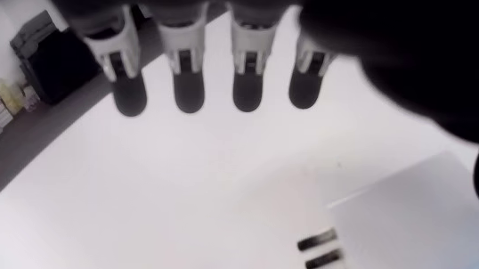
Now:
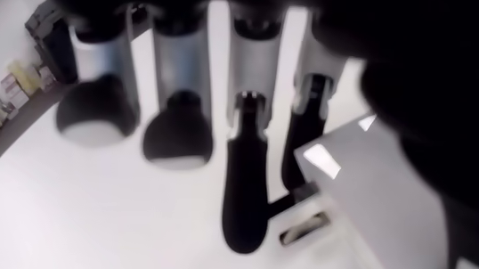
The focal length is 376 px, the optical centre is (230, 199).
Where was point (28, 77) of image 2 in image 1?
[12, 96]
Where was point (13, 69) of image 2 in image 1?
out of view
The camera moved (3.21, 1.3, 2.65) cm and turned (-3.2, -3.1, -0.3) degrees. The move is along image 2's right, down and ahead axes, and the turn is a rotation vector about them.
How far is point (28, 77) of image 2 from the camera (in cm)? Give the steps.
Same point in image 1: (12, 96)
Lens distortion: too large to triangulate
Depth by eye ≈ 544.1 cm
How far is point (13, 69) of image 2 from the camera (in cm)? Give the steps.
Same point in image 1: out of view, so can't triangulate
Depth by eye ≈ 535.3 cm
